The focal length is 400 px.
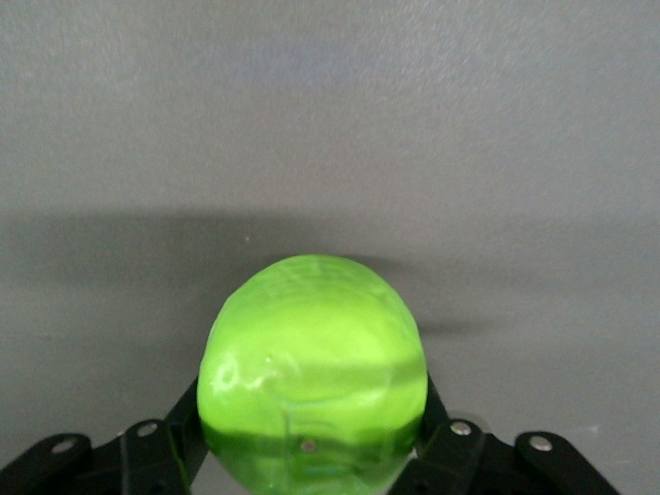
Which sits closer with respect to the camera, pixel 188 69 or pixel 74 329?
pixel 188 69

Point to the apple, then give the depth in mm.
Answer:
(315, 371), 105 mm

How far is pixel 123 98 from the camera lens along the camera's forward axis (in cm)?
14.5

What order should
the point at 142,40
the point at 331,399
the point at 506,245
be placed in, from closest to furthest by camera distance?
the point at 331,399 < the point at 142,40 < the point at 506,245

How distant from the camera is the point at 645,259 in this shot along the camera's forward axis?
0.548 ft

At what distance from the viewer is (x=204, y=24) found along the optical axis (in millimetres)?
140

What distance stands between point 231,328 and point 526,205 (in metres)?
0.123

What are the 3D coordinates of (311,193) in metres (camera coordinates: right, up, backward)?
(-0.008, 0.022, -0.156)

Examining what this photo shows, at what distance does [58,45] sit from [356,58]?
106 mm

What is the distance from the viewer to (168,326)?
16.7 cm

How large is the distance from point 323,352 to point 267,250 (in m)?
0.065

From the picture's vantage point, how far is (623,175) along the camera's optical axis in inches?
6.23

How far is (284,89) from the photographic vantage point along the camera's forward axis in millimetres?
146

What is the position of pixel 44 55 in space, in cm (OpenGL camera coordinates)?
(-10.2, 6.9, -14.1)

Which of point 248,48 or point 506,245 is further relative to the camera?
point 506,245

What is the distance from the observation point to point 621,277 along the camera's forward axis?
169mm

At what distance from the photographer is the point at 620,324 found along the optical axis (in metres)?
0.174

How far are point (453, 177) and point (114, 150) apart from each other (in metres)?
0.130
